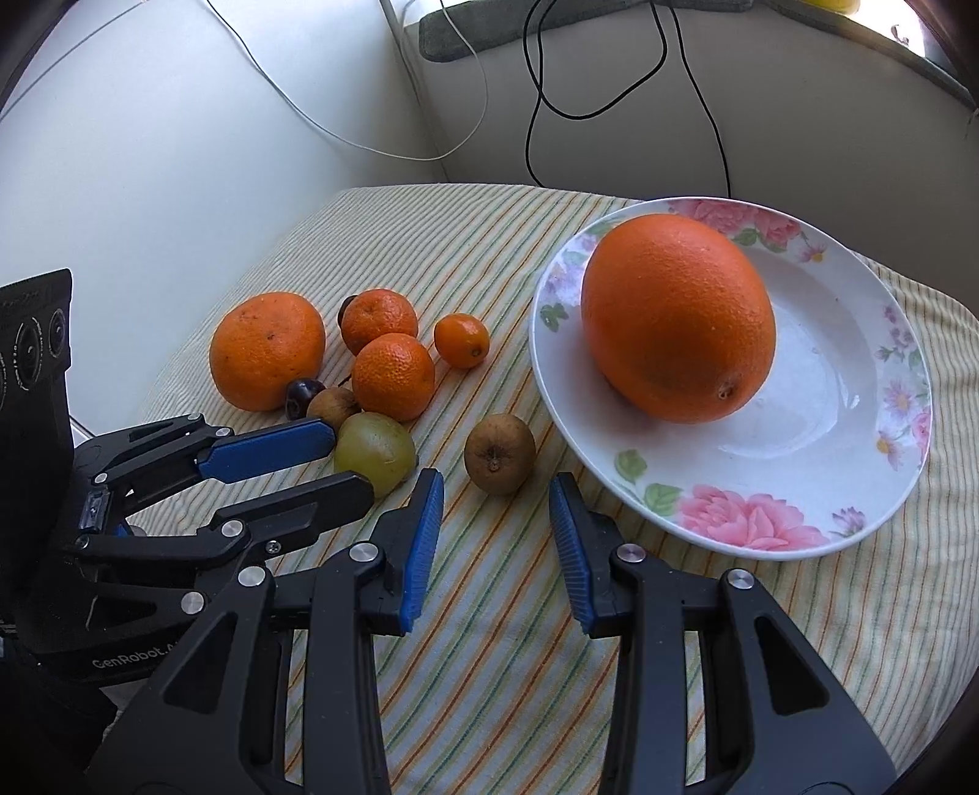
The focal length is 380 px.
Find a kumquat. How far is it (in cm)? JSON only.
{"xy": [462, 340], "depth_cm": 16.4}
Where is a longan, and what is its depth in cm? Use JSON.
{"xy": [499, 452], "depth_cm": 12.3}
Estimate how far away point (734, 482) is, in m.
0.098
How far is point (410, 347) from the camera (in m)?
0.152
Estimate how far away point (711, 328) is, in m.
0.083
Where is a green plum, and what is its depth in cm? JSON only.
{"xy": [375, 451], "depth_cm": 13.2}
